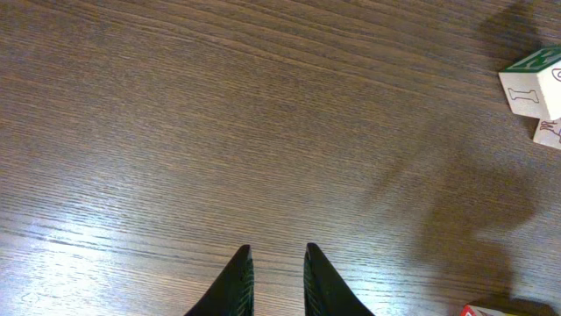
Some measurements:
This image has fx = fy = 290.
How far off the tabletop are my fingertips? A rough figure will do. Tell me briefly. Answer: The drop is 107mm.
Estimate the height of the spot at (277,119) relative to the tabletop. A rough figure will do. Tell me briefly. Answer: Its height is 0mm.
